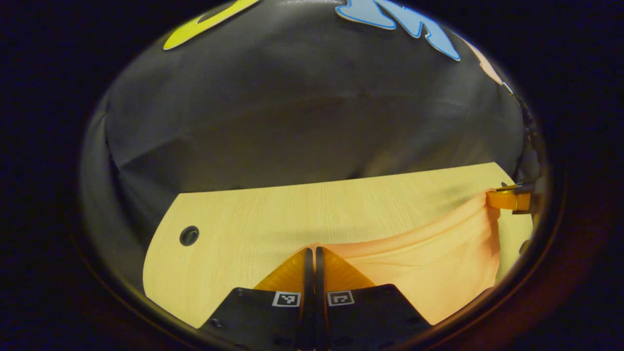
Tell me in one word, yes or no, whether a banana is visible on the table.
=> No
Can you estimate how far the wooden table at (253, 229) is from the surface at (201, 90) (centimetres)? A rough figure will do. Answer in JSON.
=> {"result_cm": 30}
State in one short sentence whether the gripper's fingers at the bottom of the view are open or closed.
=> The gripper's fingers are closed or nearly closed.
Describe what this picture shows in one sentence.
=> A fisheye view from a gripper shows a light wood-grain table with a peach-orange cloth stretched across part of it, in front of a dark backdrop with colourful letter-like shapes.
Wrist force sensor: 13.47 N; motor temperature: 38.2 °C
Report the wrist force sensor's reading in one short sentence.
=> The wrist force sensor reads 13.47 N.
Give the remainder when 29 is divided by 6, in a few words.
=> The remainder is 5.
